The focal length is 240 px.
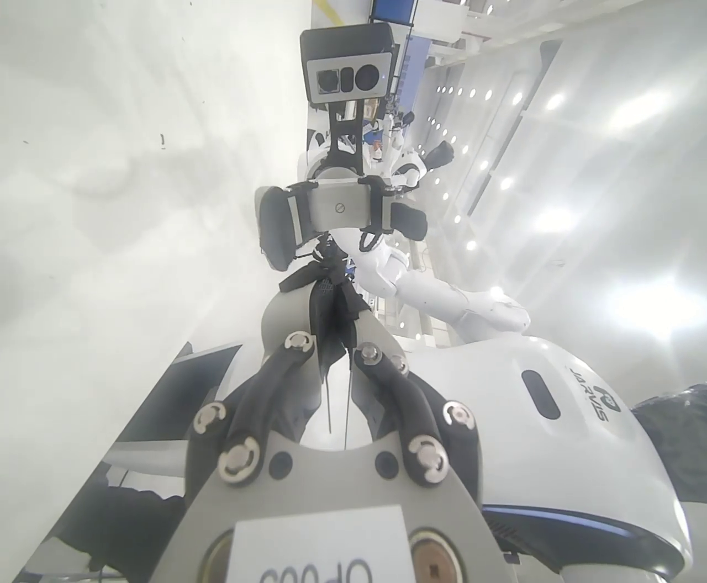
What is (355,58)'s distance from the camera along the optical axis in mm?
172

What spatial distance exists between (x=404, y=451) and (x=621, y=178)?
553.0 cm

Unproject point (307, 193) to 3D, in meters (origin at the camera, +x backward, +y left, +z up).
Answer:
(-0.206, 0.027, 0.080)

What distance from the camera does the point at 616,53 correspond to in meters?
3.43

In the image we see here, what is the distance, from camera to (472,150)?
5759 mm

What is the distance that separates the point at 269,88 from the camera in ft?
1.29

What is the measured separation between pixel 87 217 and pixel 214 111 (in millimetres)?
188

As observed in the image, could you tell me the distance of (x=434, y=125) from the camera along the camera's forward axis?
6.08 metres

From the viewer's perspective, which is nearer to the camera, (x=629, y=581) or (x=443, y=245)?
(x=629, y=581)

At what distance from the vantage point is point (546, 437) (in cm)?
30.2

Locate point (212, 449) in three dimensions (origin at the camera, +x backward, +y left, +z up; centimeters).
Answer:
(-6.4, 3.3, -4.1)

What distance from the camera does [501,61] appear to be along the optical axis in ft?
16.37

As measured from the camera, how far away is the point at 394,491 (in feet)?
0.18

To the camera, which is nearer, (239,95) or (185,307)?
(185,307)

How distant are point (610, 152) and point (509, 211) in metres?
1.62

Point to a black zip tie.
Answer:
(328,401)

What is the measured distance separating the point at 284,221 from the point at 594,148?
563.3cm

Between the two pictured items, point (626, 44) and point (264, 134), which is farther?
point (626, 44)
